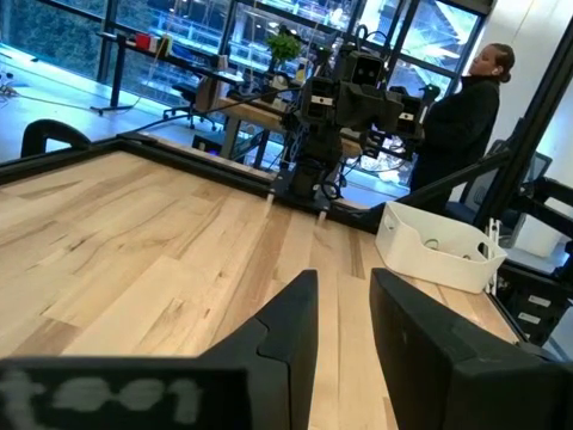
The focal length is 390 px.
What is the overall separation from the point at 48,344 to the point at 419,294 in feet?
1.032

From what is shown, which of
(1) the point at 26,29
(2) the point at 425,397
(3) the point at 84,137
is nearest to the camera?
(2) the point at 425,397

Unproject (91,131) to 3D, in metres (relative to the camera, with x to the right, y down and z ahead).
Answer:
(-1.718, -0.733, 3.537)

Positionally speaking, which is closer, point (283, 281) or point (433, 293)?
point (283, 281)

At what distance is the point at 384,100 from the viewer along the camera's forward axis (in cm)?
55.2

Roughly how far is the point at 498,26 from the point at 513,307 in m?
4.122

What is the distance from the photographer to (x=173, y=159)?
0.782 meters

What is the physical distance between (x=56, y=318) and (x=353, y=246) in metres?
0.467

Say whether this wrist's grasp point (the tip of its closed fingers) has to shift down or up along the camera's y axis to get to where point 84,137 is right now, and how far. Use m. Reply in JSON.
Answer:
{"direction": "up", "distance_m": 0.149}

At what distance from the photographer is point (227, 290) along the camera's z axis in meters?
0.440

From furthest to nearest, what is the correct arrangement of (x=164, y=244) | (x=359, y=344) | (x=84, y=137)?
(x=84, y=137)
(x=164, y=244)
(x=359, y=344)

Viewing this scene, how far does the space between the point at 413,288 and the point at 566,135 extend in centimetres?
457.2

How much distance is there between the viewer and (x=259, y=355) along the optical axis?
61 millimetres

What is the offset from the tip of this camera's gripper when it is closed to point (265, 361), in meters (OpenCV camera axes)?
(-0.021, 0.002, -0.049)

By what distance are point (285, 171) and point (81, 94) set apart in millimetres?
4633

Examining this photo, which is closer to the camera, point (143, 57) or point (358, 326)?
point (358, 326)

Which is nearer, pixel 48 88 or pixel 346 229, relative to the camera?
pixel 346 229

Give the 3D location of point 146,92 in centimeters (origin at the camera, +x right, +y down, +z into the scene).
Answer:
(-163.9, -143.9, 467.1)

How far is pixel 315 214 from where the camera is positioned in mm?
770

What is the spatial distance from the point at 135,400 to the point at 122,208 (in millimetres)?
556

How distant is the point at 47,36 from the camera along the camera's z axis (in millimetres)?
4637

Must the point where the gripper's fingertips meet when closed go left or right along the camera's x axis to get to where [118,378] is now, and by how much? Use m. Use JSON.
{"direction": "left", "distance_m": 0.033}

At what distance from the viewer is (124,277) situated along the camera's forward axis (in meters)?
0.408

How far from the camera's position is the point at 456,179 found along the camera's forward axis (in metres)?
0.745

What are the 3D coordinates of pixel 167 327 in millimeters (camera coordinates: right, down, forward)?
(-107, 103, 358)

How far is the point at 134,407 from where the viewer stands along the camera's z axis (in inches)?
1.46

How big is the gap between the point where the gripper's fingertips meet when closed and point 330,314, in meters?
0.362
